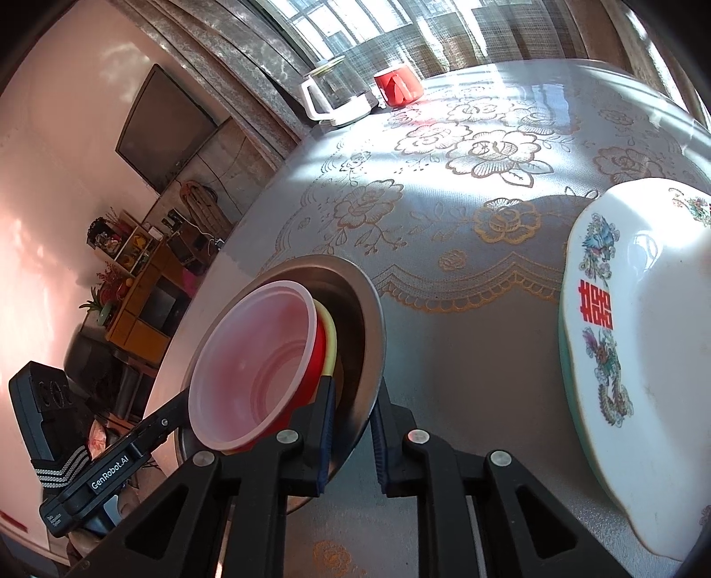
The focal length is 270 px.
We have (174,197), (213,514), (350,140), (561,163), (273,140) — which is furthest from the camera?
(174,197)

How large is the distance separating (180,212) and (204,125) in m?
0.957

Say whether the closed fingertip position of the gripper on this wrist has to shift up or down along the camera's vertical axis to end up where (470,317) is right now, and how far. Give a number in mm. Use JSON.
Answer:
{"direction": "up", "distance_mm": 33}

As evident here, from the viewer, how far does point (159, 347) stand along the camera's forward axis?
2.163 meters

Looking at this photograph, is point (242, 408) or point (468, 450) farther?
point (242, 408)

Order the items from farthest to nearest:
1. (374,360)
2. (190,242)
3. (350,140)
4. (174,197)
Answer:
(190,242) > (174,197) > (350,140) > (374,360)

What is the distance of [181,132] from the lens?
1.124 meters

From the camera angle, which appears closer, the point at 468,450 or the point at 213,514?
the point at 213,514

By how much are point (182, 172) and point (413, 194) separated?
6.147ft

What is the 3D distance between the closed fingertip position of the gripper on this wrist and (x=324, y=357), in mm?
19

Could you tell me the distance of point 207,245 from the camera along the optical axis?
192.0 centimetres

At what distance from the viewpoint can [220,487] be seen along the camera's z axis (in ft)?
0.200

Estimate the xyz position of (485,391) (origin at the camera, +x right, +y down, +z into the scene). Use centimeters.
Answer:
(7.2, 4.3, 12.9)

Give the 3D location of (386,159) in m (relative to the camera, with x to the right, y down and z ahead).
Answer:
(0.051, -0.208, 0.333)

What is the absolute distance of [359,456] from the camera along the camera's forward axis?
0.476 feet

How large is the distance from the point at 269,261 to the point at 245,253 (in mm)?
97

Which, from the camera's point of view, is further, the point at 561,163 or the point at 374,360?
the point at 561,163

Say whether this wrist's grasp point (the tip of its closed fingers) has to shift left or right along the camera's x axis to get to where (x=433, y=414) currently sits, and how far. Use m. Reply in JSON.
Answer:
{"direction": "right", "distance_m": 0.044}

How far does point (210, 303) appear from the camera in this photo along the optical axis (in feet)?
1.240

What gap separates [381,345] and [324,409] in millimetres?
39

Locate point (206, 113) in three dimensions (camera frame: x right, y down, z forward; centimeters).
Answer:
(-75.7, -103.9, 100.9)

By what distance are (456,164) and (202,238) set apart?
7.056ft

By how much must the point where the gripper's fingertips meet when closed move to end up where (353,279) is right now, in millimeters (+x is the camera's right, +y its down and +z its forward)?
(1, -54, 23)

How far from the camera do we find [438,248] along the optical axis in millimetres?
199

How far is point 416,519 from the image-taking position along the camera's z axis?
0.108m

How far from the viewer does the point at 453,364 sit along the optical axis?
14.7cm

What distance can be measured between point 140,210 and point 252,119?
1883mm
